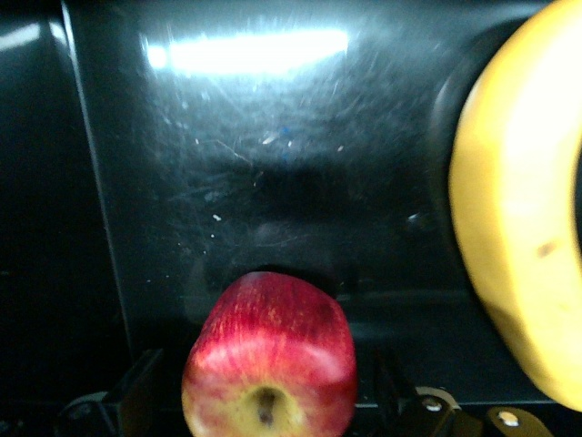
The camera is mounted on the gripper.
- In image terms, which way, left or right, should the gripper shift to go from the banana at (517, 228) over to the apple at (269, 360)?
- Left
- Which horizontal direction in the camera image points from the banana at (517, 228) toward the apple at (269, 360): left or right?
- Left
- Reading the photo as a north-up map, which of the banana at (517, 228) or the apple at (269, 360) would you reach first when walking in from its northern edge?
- The banana
